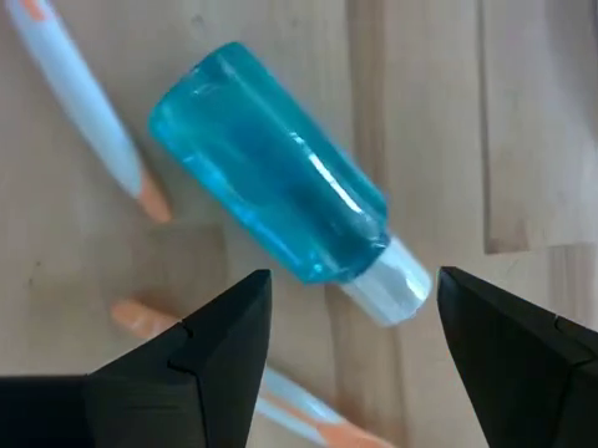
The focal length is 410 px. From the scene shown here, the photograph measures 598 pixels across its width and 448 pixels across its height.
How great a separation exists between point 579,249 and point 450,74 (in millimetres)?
80

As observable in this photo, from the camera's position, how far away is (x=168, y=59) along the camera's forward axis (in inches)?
4.81

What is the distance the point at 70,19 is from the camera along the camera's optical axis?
119mm

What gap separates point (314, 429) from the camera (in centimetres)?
13.6

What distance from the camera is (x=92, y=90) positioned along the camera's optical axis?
11.8 centimetres

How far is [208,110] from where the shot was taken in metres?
0.107

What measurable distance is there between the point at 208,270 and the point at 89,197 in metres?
0.042

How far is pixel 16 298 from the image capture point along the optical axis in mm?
127

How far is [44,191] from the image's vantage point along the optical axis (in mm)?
124

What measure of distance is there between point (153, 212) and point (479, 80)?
113 mm

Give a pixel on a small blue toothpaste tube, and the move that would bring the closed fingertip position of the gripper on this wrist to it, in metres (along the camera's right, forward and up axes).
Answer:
[278,187], offset (-0.023, 0.002, 0.027)

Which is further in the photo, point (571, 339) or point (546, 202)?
point (546, 202)

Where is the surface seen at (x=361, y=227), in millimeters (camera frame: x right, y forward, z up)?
(18, 113, -1)

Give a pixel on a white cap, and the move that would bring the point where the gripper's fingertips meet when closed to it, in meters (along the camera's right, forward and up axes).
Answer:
[391, 285], offset (0.010, 0.008, 0.000)

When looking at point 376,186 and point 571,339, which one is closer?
point 571,339

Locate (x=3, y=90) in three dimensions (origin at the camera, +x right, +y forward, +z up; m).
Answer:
(-0.084, 0.120, 0.038)

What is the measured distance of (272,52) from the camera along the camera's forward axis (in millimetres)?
124

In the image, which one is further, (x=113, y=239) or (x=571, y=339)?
(x=113, y=239)

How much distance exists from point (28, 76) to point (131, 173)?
0.129 feet
